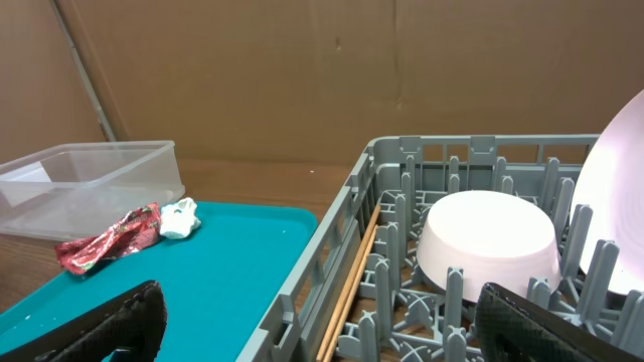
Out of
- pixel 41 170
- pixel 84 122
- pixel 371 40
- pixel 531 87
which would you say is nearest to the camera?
pixel 531 87

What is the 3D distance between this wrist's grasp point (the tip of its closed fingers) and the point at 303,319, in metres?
0.161

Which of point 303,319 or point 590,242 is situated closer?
point 303,319

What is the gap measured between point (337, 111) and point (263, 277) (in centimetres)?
36.0

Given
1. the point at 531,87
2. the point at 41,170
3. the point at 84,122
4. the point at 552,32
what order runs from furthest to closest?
the point at 84,122
the point at 41,170
the point at 531,87
the point at 552,32

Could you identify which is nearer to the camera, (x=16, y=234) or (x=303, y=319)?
(x=303, y=319)

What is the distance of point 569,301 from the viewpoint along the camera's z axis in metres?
0.290

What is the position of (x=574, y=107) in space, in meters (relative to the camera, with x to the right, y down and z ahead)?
(0.377, -0.107, 0.478)

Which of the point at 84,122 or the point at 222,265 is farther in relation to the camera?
the point at 84,122

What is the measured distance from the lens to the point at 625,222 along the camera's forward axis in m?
0.285

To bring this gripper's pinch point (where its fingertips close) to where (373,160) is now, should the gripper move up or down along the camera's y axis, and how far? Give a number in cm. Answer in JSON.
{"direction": "up", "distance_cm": 6.1}

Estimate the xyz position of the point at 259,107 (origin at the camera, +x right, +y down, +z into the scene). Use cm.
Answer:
(-12.8, -15.5, 69.5)

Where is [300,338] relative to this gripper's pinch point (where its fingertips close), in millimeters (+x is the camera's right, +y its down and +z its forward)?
(-13, 79, 138)

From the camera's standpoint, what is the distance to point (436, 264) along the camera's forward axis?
10.75 inches

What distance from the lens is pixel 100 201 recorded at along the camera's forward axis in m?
0.465

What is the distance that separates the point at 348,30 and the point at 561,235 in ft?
1.410

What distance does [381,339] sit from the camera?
27.2 cm

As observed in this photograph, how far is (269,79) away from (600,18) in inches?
20.58

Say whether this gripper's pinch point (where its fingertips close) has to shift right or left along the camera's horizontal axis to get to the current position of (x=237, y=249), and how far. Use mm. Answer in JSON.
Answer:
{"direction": "left", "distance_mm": 109}

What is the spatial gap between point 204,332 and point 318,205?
0.851ft

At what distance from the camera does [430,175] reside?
1.549ft

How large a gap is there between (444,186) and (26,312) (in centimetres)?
54.5

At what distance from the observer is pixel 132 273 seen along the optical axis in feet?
1.388

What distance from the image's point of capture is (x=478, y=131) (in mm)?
545

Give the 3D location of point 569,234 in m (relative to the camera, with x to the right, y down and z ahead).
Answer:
(0.224, 0.049, 0.290)

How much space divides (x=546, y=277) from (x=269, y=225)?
1.135 feet

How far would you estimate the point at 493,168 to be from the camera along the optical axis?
1.424ft
